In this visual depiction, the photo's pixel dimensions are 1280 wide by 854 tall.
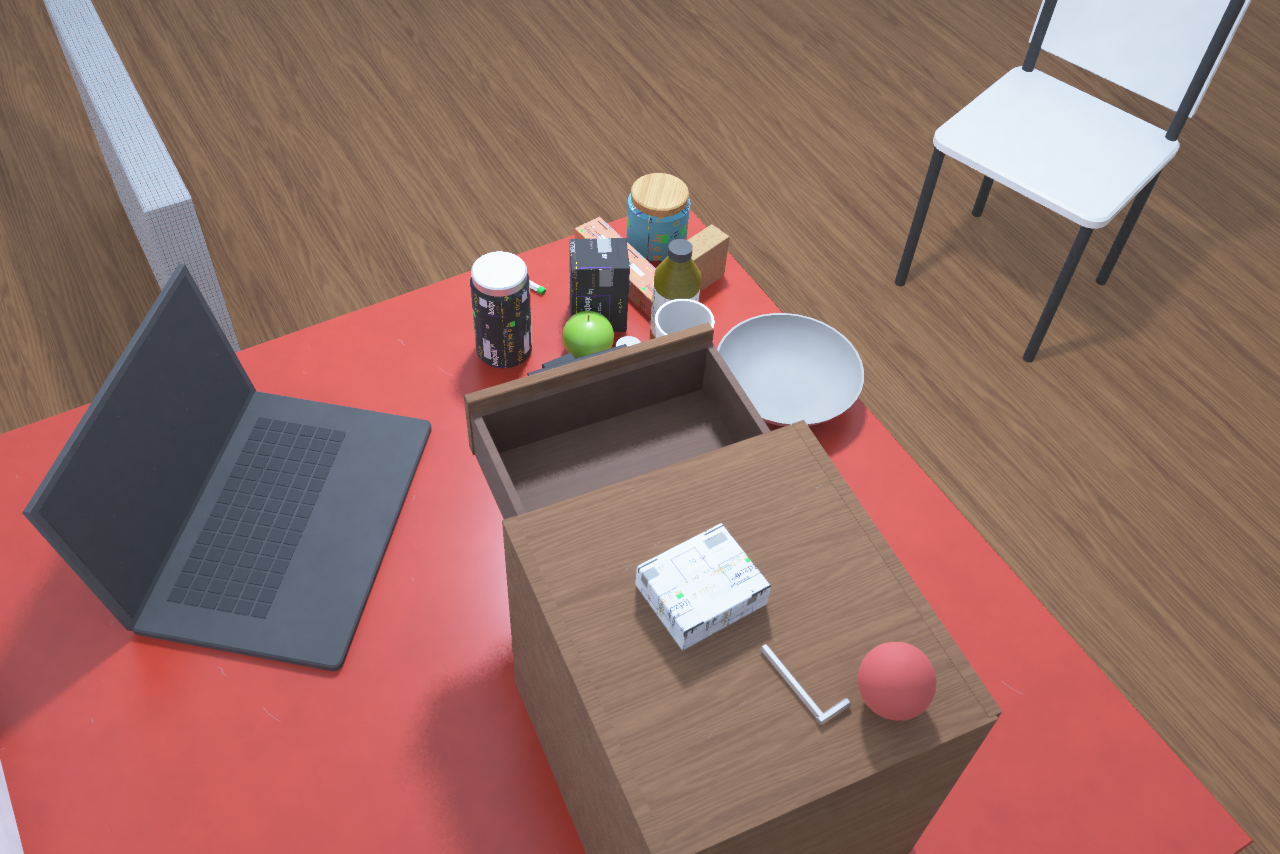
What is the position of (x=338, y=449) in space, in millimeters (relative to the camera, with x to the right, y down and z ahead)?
(-363, 27, 1399)

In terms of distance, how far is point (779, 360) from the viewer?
5.038 ft

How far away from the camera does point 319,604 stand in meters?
1.266

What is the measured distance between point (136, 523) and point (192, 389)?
17.1 cm

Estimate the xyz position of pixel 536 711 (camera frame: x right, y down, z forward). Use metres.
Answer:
(-0.102, 0.281, 1.148)

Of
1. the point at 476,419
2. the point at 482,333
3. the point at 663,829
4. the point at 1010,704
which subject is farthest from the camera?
the point at 482,333

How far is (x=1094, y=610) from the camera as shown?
2.415 meters

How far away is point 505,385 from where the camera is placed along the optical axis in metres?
1.112

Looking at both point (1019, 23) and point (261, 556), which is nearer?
point (261, 556)

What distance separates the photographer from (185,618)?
1.248 m

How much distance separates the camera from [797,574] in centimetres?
97.7

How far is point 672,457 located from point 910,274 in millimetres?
2028

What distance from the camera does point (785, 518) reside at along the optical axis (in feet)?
3.321

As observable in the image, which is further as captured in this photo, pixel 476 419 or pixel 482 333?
pixel 482 333

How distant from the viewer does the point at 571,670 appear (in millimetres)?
911

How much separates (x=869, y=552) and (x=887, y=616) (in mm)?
62

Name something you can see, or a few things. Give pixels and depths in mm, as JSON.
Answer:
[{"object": "bowl", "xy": [793, 367], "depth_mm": 1530}, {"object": "hex key", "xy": [801, 691], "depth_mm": 902}]

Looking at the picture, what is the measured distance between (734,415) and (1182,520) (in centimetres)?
180.4
